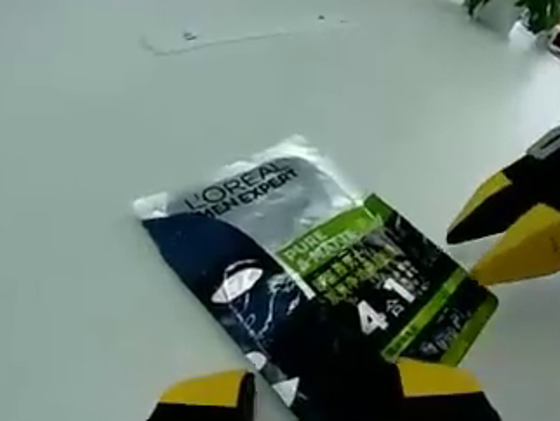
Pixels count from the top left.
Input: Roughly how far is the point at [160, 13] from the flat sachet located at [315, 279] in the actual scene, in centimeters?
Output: 38.1cm
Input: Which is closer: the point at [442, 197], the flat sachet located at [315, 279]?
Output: the flat sachet located at [315, 279]
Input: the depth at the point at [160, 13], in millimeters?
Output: 381mm
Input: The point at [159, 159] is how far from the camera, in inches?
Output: 8.1in
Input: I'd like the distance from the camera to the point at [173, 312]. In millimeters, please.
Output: 145mm
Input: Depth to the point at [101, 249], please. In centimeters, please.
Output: 15.9cm
